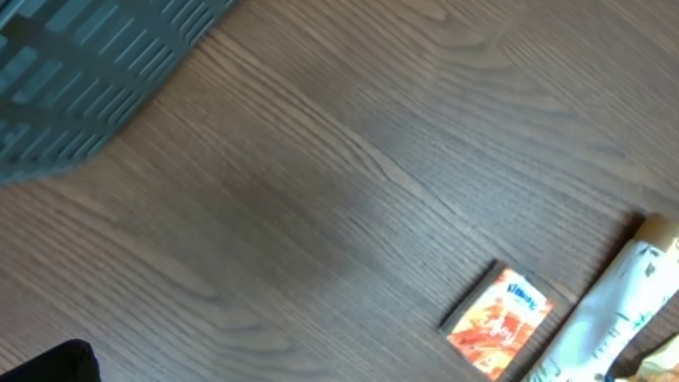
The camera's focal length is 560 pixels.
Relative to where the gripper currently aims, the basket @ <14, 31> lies 0.139 m to the left and 0.030 m up.
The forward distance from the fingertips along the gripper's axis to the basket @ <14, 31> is 0.139 m.
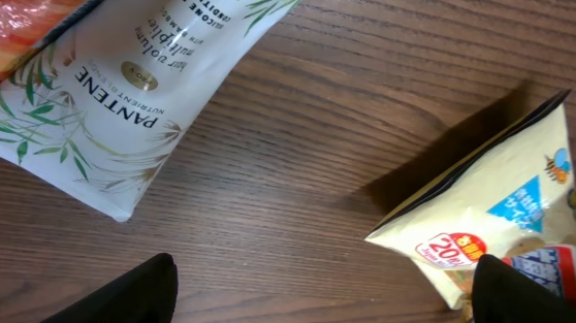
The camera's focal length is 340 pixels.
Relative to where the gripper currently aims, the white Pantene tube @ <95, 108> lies 0.083 m to the left and 0.033 m up.
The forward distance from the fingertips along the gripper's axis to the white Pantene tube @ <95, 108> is 0.047 m.
